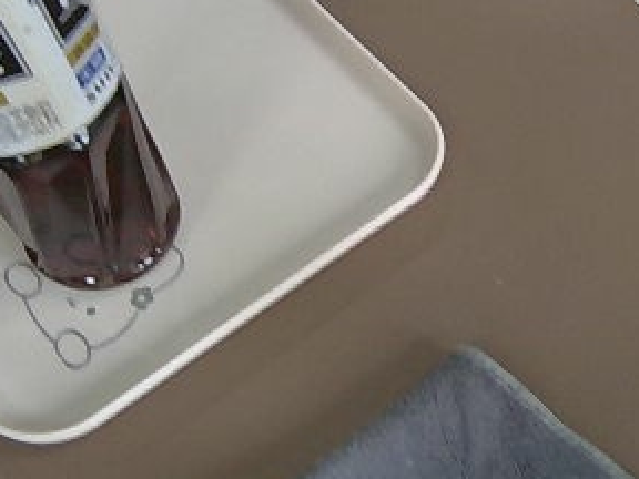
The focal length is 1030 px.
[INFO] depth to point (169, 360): 405 mm
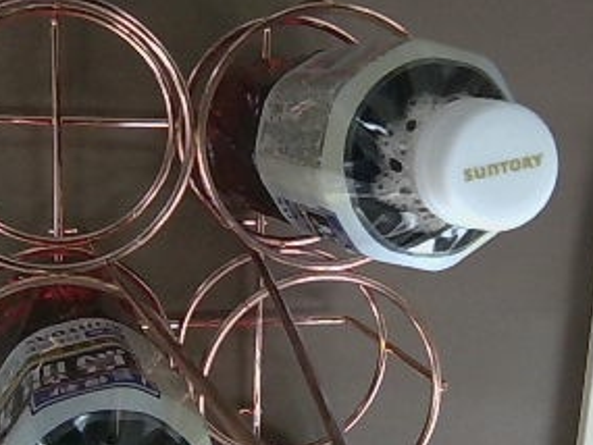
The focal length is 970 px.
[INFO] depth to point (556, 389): 484 mm
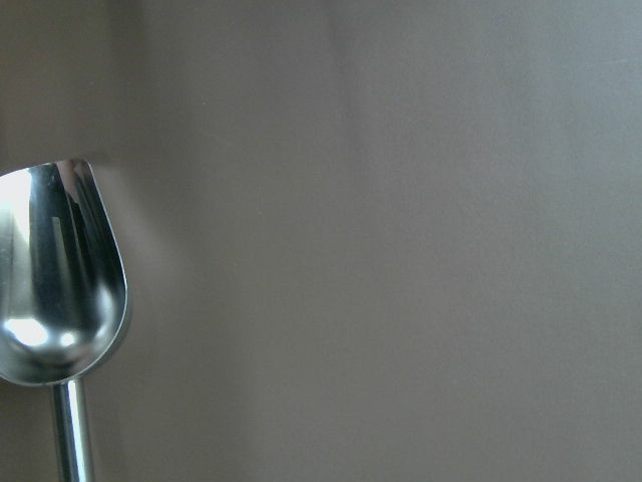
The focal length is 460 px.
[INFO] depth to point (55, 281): 303 mm
